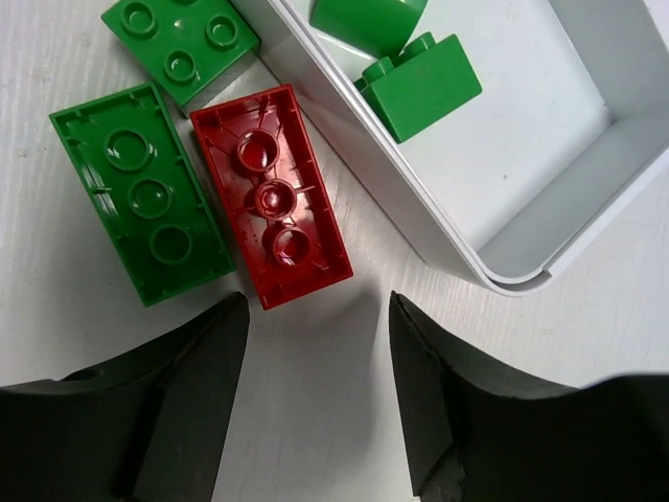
**If x increases rightward in the image, is the image x of the stray green brick near <414, 89> minus the image x of the green rectangular three-stud plastic brick near <119, 138> negative or positive?**
positive

**Which way do you tap the stray green brick near <414, 89>, right or left in this view, to open the gap between it and the small green square brick near <193, 44>?**
right

**If a scanner read this picture from top to bottom, which of the green rectangular three-stud plastic brick near <119, 138> or the small green square brick near <193, 44> would get scanned last?**
the green rectangular three-stud plastic brick

